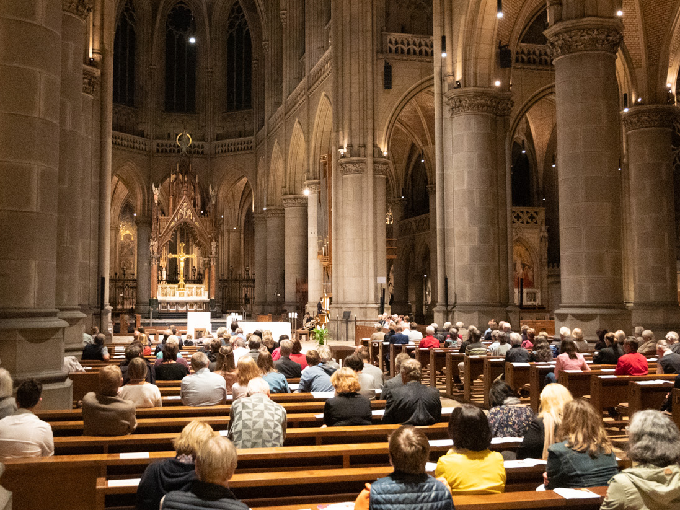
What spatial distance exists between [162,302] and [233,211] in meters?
11.2

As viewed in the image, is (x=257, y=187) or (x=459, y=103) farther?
(x=257, y=187)

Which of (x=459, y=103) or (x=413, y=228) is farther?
(x=413, y=228)

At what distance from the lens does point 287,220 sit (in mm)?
37730

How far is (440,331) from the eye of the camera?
19283 mm

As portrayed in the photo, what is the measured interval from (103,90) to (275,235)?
22425mm

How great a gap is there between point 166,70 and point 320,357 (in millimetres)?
38779

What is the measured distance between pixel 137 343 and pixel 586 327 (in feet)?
27.6

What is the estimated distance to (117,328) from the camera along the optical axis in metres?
32.3

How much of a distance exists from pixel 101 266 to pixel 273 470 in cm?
1540

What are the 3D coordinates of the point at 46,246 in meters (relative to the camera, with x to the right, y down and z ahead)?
(-2.82, -0.08, 7.48)

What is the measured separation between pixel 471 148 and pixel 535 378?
397 inches

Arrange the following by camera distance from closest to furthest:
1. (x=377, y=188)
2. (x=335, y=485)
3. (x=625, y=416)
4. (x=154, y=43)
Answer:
(x=335, y=485)
(x=625, y=416)
(x=377, y=188)
(x=154, y=43)

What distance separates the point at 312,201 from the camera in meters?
33.5

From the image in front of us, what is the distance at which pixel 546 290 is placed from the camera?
100 ft

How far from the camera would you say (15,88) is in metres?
7.18

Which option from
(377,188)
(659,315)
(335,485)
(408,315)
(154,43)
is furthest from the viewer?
(154,43)

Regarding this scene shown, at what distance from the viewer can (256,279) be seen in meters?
42.1

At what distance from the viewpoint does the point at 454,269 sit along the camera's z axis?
20292mm

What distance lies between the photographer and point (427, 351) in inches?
610

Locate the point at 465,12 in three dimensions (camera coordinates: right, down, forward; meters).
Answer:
(3.25, -6.28, 20.15)

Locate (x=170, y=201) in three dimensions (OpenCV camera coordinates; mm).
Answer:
(-8345, -2641, 38435)

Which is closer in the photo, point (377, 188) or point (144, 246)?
point (377, 188)
